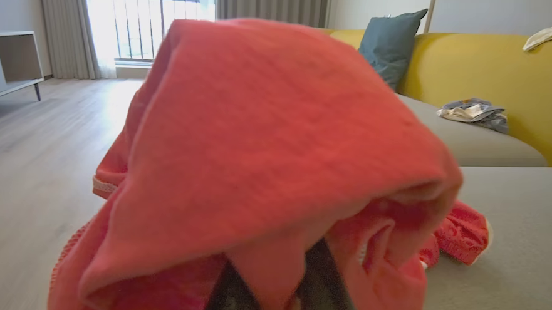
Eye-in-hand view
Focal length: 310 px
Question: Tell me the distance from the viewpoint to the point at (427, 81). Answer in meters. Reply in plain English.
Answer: Roughly 1.48 meters.

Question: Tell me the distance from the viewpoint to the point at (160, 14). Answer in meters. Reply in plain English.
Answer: Roughly 3.48 meters.

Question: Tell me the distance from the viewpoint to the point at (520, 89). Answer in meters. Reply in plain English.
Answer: Roughly 1.04 meters.

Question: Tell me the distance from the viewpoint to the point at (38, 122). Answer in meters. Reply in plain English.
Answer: Roughly 1.91 meters.

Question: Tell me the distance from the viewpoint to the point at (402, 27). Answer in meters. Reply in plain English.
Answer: Roughly 1.63 meters.

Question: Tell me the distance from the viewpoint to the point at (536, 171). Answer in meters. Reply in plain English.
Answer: Roughly 0.67 meters.

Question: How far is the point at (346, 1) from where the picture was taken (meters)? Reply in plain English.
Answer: It's roughly 3.19 meters from the lens.

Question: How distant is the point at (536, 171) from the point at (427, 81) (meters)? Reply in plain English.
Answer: ~0.92 meters

